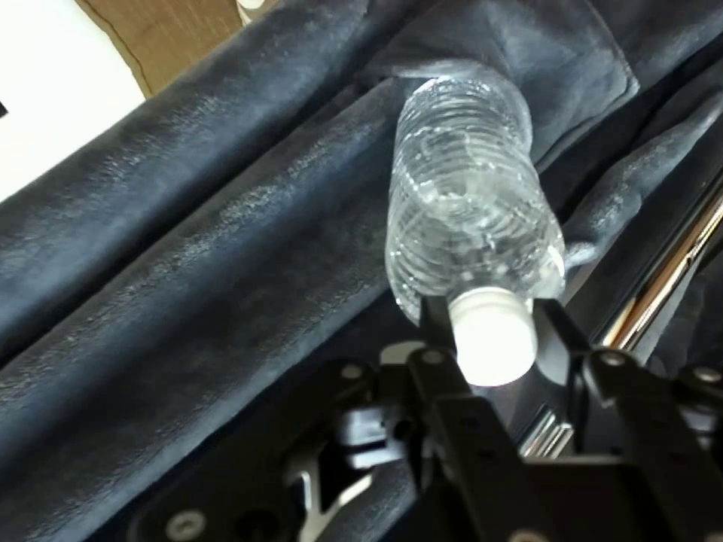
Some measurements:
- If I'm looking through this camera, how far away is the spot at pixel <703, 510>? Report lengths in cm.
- It's 7.1 centimeters away.
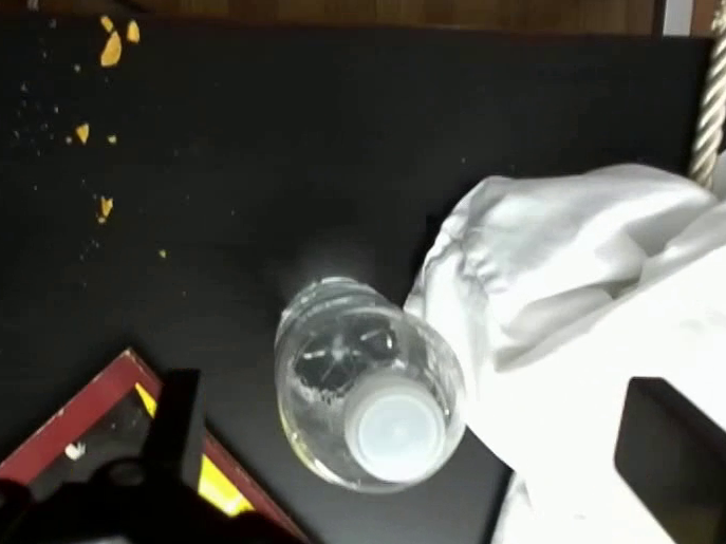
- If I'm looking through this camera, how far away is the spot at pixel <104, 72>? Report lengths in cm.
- It's 38.7 centimeters away.
